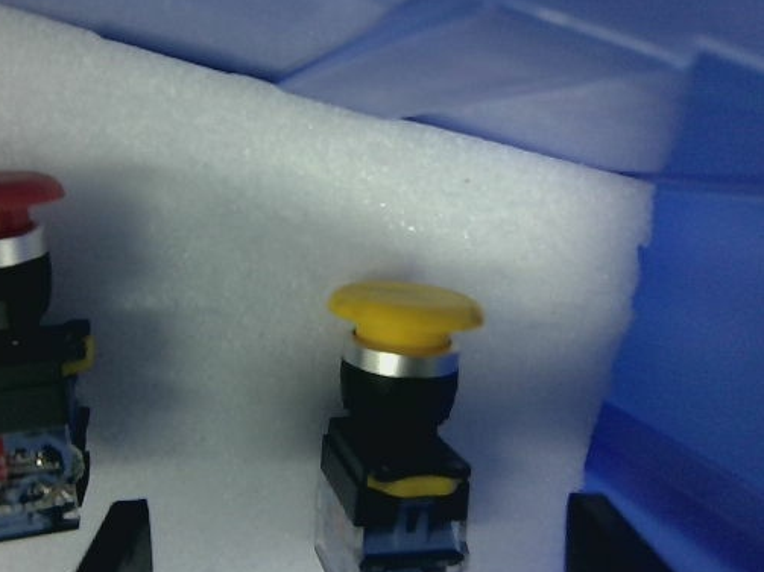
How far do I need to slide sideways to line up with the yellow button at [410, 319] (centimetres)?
Measured left/right from the fingertips, the yellow button at [410, 319] sits 1.4 centimetres to the right.
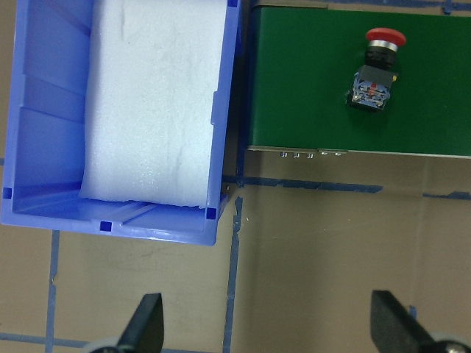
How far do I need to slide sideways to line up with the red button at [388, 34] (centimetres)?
Measured left/right from the fingertips, the red button at [388, 34] sits 13.8 centimetres to the right.
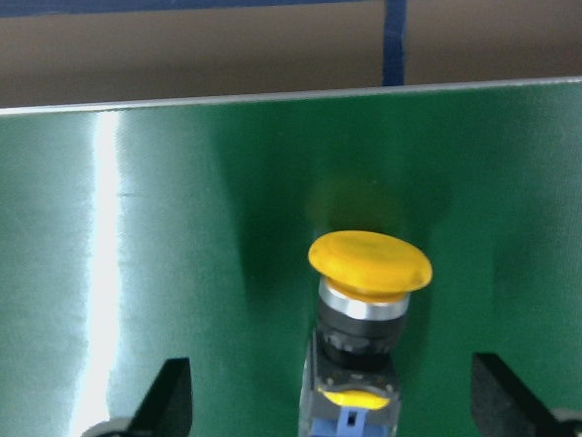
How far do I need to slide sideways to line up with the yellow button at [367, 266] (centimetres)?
Measured left/right from the fingertips, the yellow button at [367, 266] sits 1.2 centimetres to the right.
